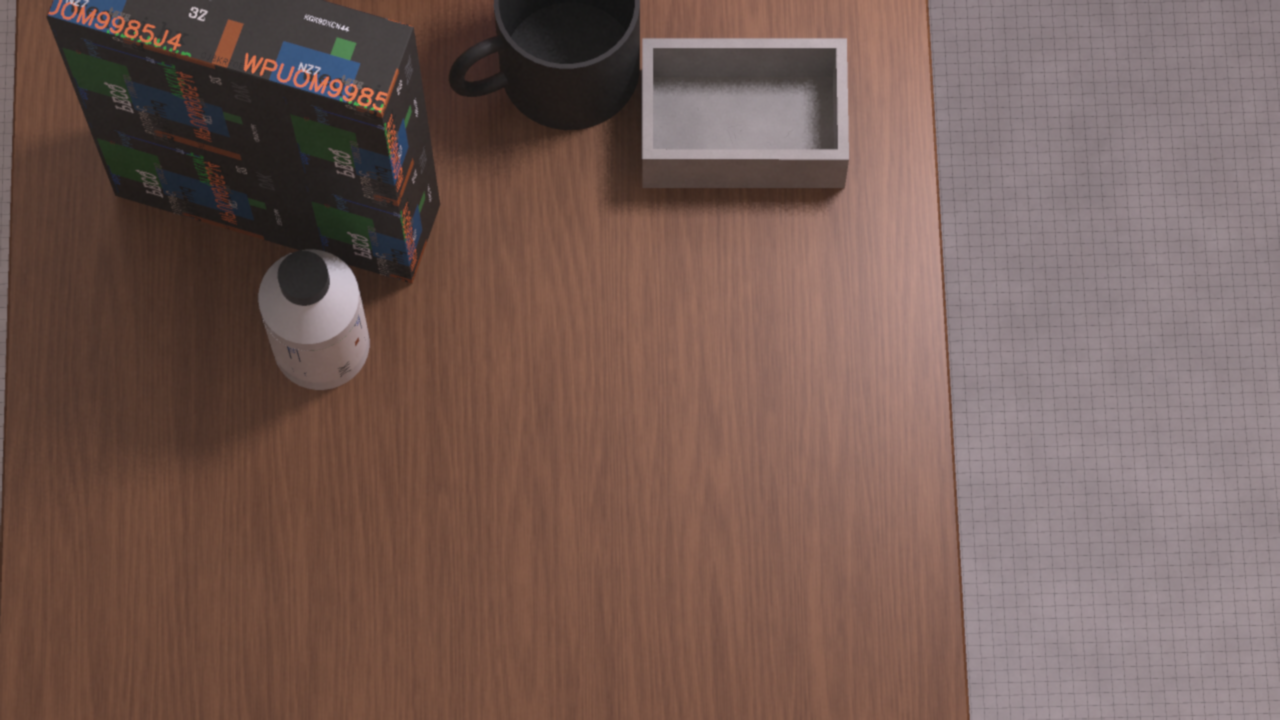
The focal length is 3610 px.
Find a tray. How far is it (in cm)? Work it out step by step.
Position in the image: (744, 113)
Endpoints: (642, 113), (847, 113)
Size in pixels = 847 - 642 = 205 px
Real size ≈ 12.7 cm
Depth = focal length * real size / size in pixels = 3610 * 12.7 / 205 = 223.6 cm
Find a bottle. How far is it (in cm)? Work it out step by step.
Position in the image: (314, 319)
Endpoints: (267, 332), (362, 306)
Size in pixels = sqrt((362 - 267)^2 + (332 - 306)^2) = 98 px
Real size ≈ 5.9 cm
Depth = focal length * real size / size in pixels = 3610 * 5.9 / 98 = 217.3 cm
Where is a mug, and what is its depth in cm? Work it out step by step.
Position in the image: (559, 59)
Endpoints: (452, 65), (639, 65)
Size in pixels = 639 - 452 = 187 px
Real size ≈ 11.9 cm
Depth = focal length * real size / size in pixels = 3610 * 11.9 / 187 = 229.7 cm
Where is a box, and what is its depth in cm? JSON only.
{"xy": [261, 119], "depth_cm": 206.4}
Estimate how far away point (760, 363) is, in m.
2.24
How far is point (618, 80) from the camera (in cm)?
224.8
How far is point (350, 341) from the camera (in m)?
2.18
